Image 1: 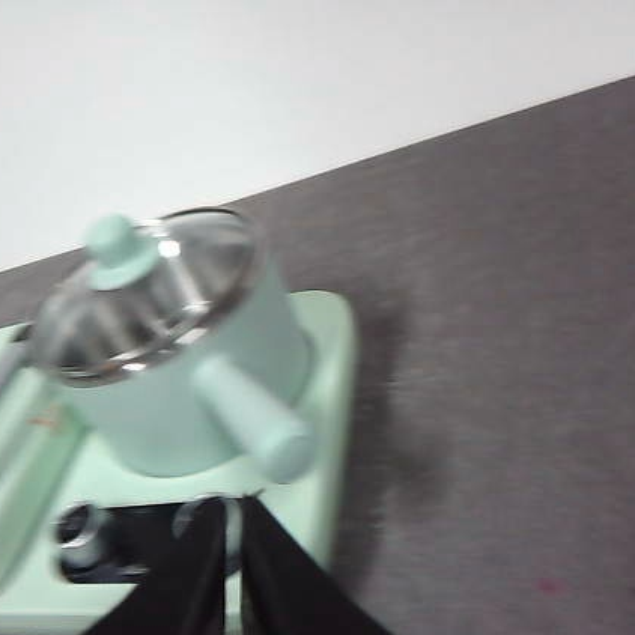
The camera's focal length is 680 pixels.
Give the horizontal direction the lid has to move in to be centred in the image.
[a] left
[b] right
b
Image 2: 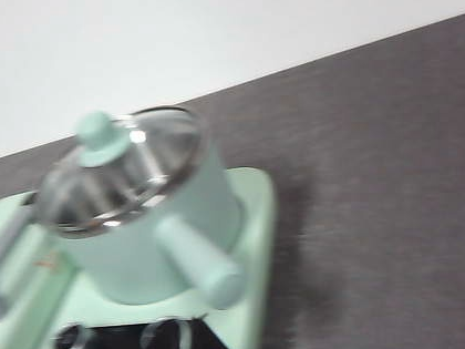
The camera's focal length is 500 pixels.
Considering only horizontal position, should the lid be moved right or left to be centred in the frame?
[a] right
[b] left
a
